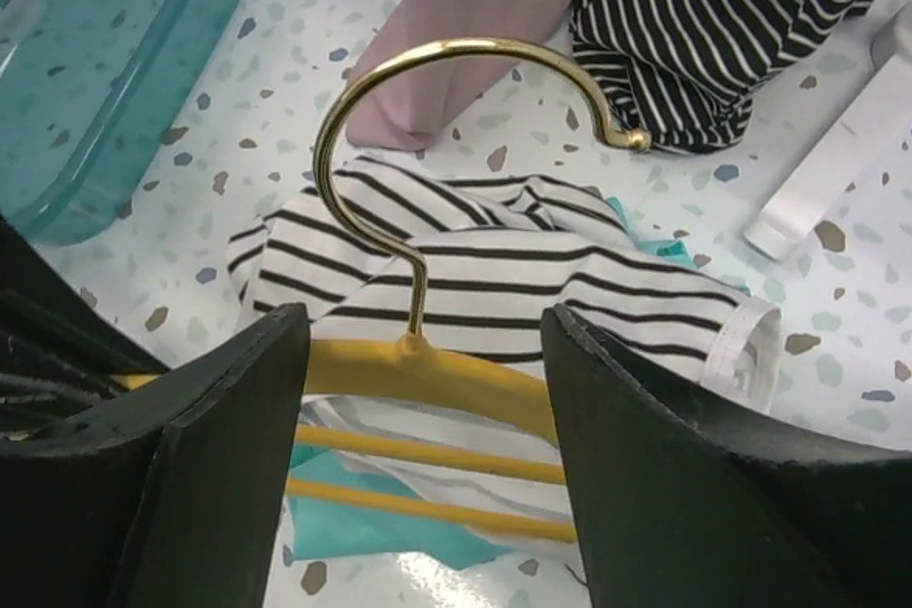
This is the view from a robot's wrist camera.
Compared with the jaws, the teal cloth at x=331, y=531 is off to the left.
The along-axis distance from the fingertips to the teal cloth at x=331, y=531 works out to 0.5 inches.
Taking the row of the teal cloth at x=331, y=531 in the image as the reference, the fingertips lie above it.
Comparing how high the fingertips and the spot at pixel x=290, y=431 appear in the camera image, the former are higher.
